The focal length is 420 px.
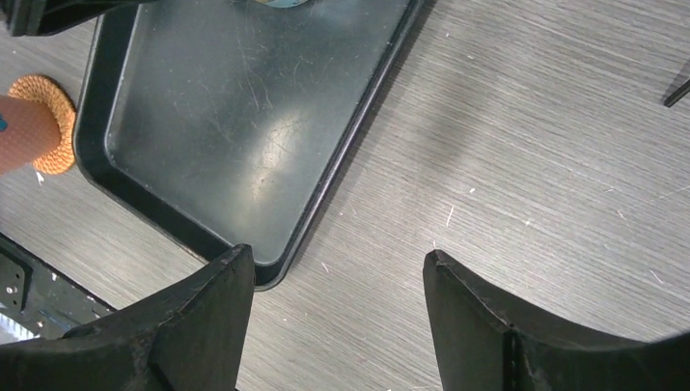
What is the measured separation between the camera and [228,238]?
38.1cm

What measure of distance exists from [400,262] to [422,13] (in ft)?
0.597

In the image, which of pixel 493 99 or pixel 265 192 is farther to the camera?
pixel 265 192

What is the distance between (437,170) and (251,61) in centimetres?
17.0

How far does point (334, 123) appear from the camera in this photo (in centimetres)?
32.2

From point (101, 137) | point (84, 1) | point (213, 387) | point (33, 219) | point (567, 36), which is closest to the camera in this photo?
point (213, 387)

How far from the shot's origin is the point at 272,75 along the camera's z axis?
331 millimetres

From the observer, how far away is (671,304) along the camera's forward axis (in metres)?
0.271

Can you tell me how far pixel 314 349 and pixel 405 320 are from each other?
95mm

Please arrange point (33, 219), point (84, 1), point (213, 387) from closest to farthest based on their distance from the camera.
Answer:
1. point (213, 387)
2. point (84, 1)
3. point (33, 219)

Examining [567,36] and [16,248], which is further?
[16,248]

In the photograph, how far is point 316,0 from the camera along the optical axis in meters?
0.306

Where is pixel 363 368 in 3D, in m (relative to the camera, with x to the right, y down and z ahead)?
(0.016, 0.152, 0.364)

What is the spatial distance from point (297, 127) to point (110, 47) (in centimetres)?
18.3

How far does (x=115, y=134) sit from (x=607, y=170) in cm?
41.2

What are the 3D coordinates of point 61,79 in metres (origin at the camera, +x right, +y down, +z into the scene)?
(-0.277, -0.113, 0.407)

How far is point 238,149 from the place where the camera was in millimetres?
356

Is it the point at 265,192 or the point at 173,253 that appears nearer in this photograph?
the point at 265,192

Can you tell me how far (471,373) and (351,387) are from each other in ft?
1.018

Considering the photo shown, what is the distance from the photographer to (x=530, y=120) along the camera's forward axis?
0.906 ft

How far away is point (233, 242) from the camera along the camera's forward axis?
38.0cm

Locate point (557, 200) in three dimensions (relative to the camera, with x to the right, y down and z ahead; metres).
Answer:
(0.144, 0.003, 0.281)

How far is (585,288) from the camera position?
11.31 inches
